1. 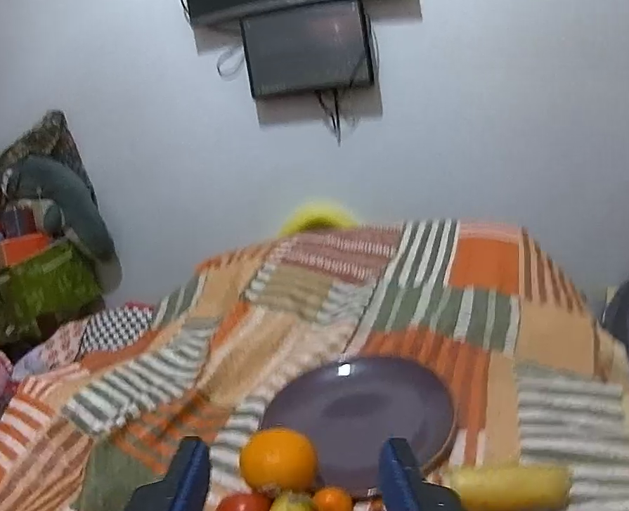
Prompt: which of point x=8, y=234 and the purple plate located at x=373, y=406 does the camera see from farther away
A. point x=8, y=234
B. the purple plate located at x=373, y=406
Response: A

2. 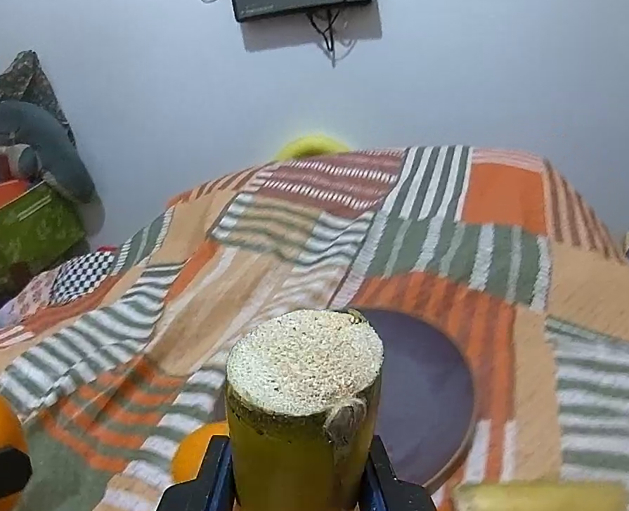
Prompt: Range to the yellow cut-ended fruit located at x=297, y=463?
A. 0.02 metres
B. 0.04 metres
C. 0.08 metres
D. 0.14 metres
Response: C

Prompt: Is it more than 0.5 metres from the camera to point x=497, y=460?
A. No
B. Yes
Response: A

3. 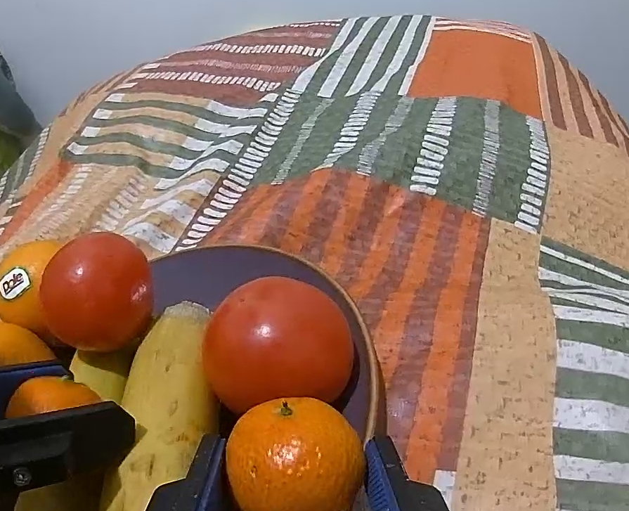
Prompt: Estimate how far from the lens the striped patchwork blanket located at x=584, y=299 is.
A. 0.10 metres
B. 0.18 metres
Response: B

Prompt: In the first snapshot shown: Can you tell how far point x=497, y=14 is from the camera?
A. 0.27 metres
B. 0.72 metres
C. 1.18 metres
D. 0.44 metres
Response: C

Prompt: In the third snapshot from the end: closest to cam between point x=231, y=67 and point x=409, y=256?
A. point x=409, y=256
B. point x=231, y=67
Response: A

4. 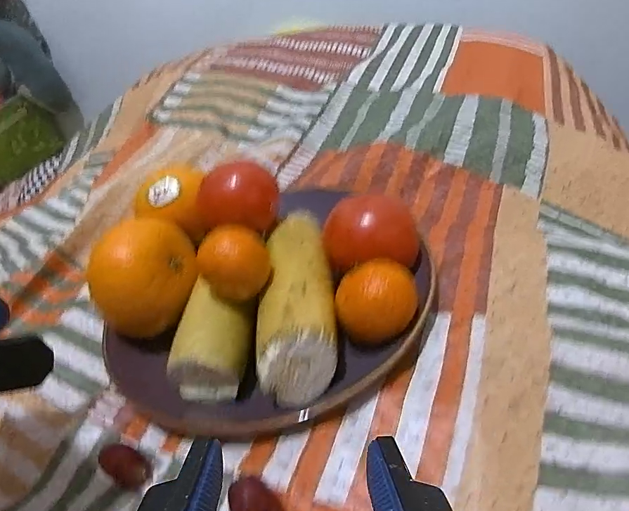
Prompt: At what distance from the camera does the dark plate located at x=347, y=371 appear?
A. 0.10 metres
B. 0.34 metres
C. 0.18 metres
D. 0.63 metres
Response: C

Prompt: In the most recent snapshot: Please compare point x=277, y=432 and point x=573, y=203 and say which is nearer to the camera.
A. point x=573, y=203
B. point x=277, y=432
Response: B

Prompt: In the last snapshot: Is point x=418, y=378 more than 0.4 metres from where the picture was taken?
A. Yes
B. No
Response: B

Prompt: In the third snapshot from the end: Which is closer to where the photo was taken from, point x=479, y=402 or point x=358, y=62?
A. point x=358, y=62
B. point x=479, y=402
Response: B

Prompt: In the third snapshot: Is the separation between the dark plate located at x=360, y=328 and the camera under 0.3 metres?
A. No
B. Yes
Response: B

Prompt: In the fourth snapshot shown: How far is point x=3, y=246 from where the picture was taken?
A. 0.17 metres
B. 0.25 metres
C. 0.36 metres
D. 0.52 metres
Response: C

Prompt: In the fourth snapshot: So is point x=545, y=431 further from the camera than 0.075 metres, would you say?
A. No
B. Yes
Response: B

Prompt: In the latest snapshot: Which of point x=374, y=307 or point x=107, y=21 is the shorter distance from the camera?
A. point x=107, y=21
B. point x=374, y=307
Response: B

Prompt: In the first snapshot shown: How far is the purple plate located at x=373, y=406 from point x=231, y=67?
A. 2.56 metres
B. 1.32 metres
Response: B

